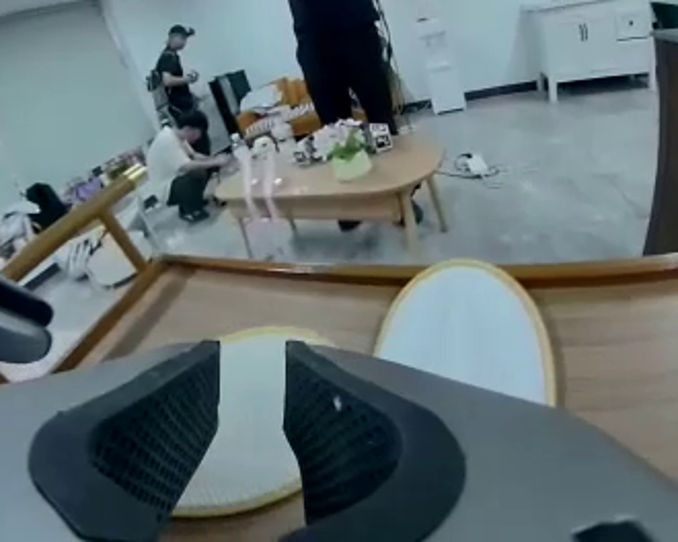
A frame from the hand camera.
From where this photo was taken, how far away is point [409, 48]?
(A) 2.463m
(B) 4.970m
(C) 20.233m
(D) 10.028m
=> (A)
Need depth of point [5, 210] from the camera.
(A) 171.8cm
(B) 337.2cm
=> (A)
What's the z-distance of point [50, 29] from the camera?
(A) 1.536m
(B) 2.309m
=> (A)
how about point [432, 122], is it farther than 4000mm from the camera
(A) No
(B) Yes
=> (A)
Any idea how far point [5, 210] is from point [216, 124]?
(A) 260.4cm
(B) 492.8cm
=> (A)
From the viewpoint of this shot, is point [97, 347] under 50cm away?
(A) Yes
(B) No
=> (A)
